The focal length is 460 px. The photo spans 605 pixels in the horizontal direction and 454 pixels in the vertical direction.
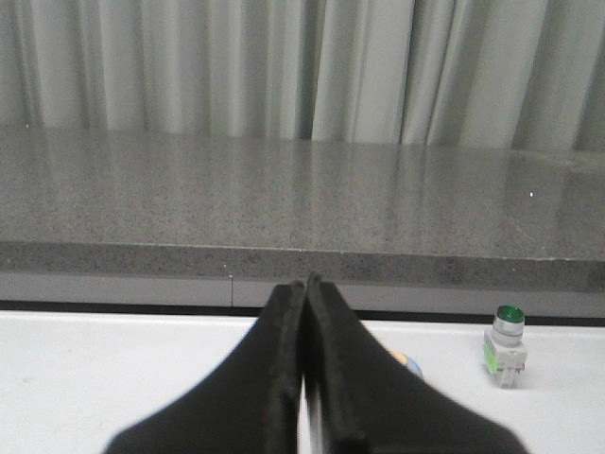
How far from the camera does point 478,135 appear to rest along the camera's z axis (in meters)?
1.197

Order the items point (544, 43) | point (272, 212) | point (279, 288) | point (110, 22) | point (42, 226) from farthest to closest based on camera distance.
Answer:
1. point (544, 43)
2. point (110, 22)
3. point (272, 212)
4. point (42, 226)
5. point (279, 288)

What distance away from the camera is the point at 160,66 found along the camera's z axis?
1.091 m

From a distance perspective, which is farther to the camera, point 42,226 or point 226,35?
point 226,35

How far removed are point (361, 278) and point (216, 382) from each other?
48.9 cm

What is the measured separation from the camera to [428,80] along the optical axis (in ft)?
3.572

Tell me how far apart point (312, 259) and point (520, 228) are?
0.299 meters

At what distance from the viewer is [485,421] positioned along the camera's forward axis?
63 mm

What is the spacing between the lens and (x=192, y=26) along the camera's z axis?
1.067 m

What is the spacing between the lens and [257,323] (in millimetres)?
98

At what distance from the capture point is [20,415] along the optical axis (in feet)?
1.360

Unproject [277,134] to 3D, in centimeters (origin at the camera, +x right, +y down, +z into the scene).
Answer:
(-6.5, -17.9, 116.4)

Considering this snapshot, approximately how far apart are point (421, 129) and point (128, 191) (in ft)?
2.355

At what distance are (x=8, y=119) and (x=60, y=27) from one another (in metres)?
0.256

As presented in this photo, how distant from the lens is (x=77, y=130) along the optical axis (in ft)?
3.639

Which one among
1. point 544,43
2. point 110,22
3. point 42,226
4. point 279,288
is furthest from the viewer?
point 544,43

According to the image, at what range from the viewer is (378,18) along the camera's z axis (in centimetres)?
104.7

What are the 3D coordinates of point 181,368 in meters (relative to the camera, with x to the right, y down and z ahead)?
(-0.126, 0.168, 0.483)

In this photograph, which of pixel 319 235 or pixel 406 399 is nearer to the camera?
pixel 406 399

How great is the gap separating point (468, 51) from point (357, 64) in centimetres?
26.4

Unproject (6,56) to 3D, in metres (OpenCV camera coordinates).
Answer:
(-0.679, -0.342, 1.067)

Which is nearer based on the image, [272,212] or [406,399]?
[406,399]

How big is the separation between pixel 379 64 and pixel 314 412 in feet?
3.510
